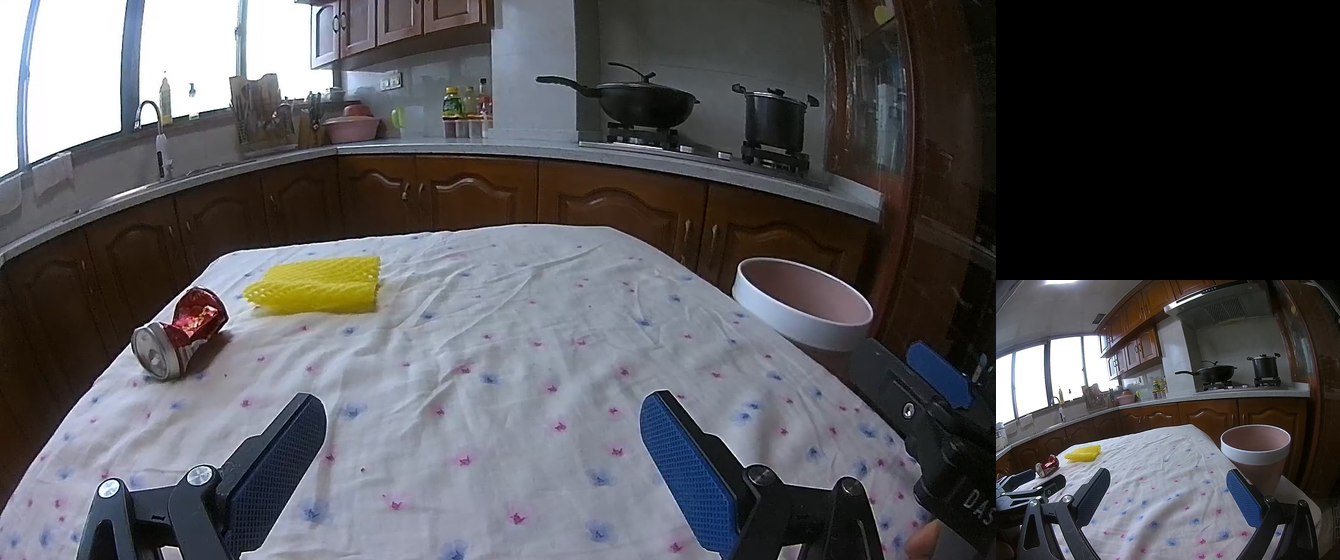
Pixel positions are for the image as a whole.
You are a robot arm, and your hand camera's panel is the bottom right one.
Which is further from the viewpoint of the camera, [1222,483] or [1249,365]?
[1249,365]

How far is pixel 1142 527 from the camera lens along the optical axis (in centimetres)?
14.3

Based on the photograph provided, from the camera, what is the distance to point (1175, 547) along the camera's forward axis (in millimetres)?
108

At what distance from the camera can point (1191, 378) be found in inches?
49.34

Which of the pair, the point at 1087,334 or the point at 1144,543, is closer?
the point at 1144,543

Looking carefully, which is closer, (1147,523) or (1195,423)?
(1147,523)

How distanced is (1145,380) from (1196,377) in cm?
96.6

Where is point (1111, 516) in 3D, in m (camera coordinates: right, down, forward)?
(-0.089, 0.149, 0.166)

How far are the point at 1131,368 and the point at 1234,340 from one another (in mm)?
1301

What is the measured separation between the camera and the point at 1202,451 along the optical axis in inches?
13.59

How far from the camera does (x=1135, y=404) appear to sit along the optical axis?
1.411 m

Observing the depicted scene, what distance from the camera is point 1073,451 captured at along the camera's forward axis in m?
0.459

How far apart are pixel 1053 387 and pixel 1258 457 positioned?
2349mm

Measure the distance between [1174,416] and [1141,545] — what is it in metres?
1.013

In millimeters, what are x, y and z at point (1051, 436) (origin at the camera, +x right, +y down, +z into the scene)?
(-1167, 144, 1041)

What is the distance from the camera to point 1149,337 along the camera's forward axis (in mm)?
1383

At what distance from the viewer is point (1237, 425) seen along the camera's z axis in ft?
2.593
